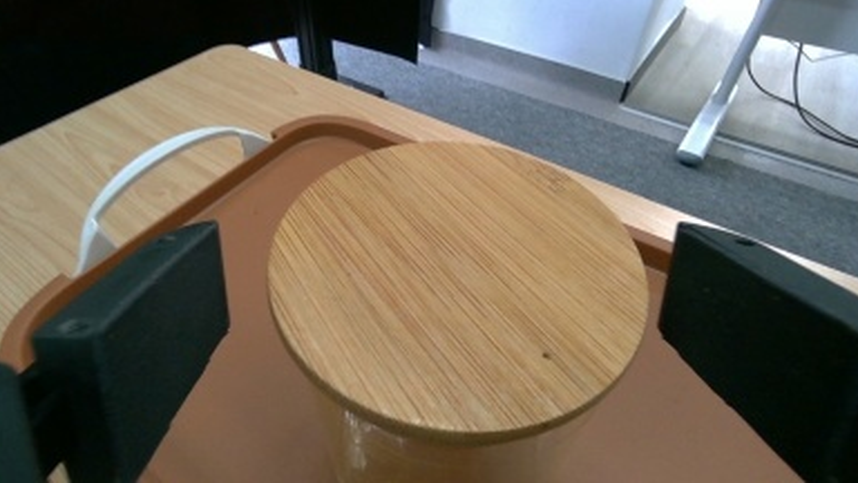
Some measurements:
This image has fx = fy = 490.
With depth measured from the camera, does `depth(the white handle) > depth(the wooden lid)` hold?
yes
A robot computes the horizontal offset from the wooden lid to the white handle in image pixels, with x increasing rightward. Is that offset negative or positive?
negative
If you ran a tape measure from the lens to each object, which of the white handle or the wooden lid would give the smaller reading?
the wooden lid
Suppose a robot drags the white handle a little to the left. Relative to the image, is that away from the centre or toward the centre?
away from the centre
